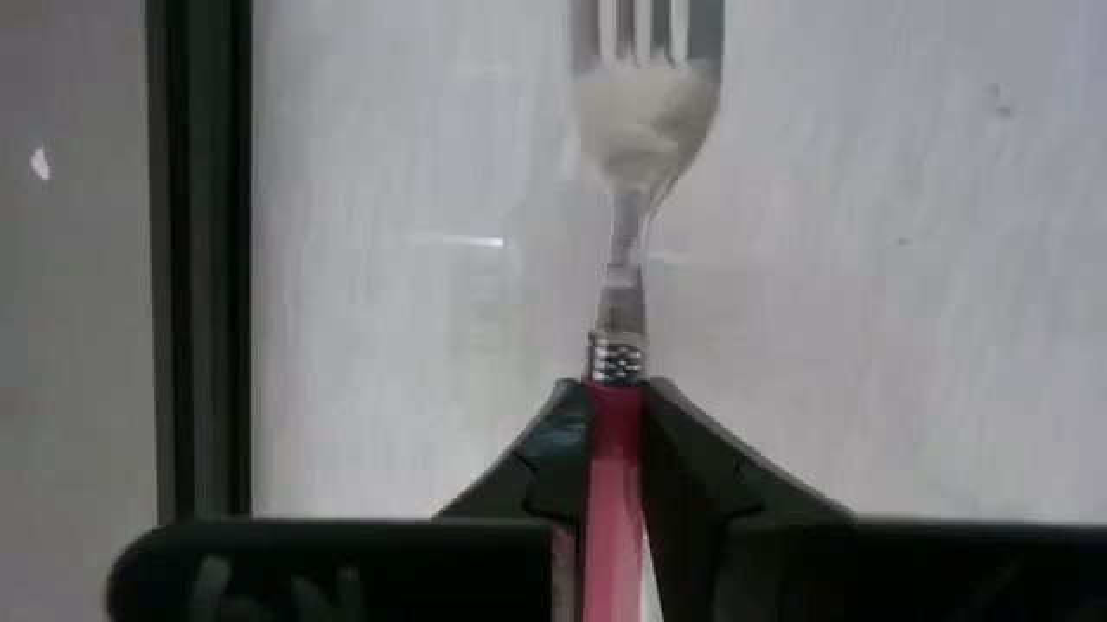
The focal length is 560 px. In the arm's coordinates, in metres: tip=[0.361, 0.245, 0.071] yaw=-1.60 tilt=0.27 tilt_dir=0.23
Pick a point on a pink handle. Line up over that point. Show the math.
Pink handle: at (613, 529)
Going straight down, the gripper lands at: (606, 359)
Error right in the picture ~ 0.000 m
Error up in the picture ~ -0.017 m
Picture right, in the arm's axes = (cos(yaw), sin(yaw)) = (cos(-1.60), sin(-1.60)) = (-0.029, -1.000)
Picture up, in the arm's axes = (-sin(yaw), cos(yaw)) = (1.000, -0.029)
Move = error right * picture right + error up * picture up = 0.000 * (-0.029, -1.000) + (-0.017) * (1.000, -0.029) = (-0.017, 0.000) m
Target = tip + move = (0.361, 0.245) + (-0.017, 0.000) = (0.344, 0.245) m
Distance to move = sqrt((-0.017)**2 + 0.000**2) = 0.017 m
Lined up before the move (within 0.02 m)? 0.017 < 0.02, so yes
